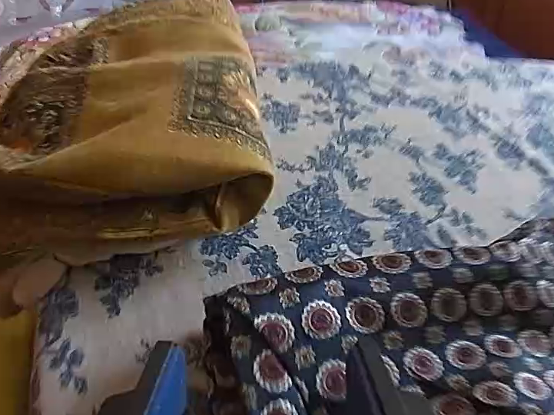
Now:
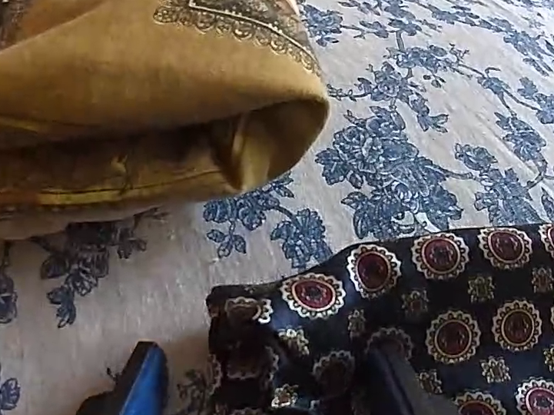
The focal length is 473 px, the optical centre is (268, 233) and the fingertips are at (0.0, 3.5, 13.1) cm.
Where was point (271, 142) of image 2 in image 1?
[239, 201]
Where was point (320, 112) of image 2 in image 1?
[269, 182]
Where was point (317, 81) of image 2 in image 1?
[267, 163]
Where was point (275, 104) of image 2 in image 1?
[241, 178]
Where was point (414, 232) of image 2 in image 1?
[337, 256]
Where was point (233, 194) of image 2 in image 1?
[218, 234]
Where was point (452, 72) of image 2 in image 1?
[379, 145]
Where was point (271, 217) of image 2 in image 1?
[243, 250]
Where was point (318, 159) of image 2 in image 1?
[275, 213]
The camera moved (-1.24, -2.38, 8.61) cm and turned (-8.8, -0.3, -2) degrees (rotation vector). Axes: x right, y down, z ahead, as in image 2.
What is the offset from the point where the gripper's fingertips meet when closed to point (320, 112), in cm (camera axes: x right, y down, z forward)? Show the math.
Match in image 1: (269, 182)
Lens distortion: small
With the camera's turn undone = (269, 182) rotated by (8.8, 0.3, 2) degrees = (275, 107)
Parallax in x = 275 - 320 = -45 px
Pixels from centre = 275 - 268 = 7 px
Depth = (focal length · move right - pixels from centre · move ahead) / parallax = (473 · (-1.24) - 7 · 8.61) / (-45) = (-586.52 - 60.27) / (-45) = -646.79 / (-45) = 14.4 cm
Right of the camera = (x - centre x) · depth / focal length = (320 - 268) · 14.4 / 473 = 1.6 cm
Down from the camera = (y - centre y) · depth / focal length = (112 - 233) · 14.4 / 473 = -3.7 cm
From the fingertips = (right, down, depth) - fingertips = (1.6, -3.7, 14.4) - (0.0, 3.5, 13.1) = (1.6, -7.2, 1.3) cm
Between the fingers? no
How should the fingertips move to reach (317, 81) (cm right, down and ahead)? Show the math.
Match in image 1: (267, 163)
Lens distortion: small
With the camera's turn undone = (267, 163) rotated by (8.8, 0.3, 2) degrees = (273, 86)
Parallax in x = 273 - 317 = -44 px
Pixels from centre = 273 - 268 = 5 px
Depth = (focal length · move right - pixels from centre · move ahead) / parallax = (473 · (-1.24) - 5 · 8.61) / (-44) = (-586.52 - 43.05) / (-44) = -629.57 / (-44) = 14.3 cm
Right of the camera ≈ 1.6 cm
Down from the camera ≈ -4.8 cm
From the fingertips = (right, down, depth) - fingertips = (1.6, -4.8, 14.3) - (0.0, 3.5, 13.1) = (1.6, -8.3, 1.2) cm
Between the fingers? no
